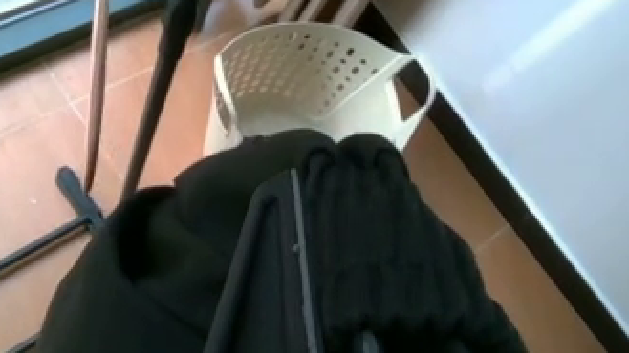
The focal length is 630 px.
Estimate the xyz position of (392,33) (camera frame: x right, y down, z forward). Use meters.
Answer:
(0.214, -0.398, 1.795)

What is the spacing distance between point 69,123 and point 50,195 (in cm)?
18.5

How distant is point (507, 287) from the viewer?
1624 millimetres

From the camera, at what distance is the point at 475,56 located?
63.96 inches

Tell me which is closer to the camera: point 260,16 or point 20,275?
point 20,275

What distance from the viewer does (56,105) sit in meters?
1.391

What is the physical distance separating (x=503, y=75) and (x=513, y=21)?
0.139 meters

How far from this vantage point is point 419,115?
4.222 ft

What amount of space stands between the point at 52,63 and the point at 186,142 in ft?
1.178

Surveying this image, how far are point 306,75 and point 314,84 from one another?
0.108 feet

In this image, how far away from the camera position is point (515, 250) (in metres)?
1.685

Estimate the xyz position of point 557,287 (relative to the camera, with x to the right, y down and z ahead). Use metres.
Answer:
(0.640, 0.297, 1.684)

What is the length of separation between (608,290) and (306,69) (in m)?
0.942

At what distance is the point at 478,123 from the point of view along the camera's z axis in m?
1.701

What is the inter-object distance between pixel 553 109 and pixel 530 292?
477 mm

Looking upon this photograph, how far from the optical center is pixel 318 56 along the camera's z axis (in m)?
1.437

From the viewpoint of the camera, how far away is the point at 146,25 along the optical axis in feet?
5.204

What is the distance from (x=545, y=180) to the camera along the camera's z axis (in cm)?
161.7

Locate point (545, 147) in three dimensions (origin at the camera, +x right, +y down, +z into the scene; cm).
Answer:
(56.2, -6.7, 157.7)

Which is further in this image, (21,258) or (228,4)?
(228,4)

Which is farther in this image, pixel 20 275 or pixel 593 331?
pixel 593 331
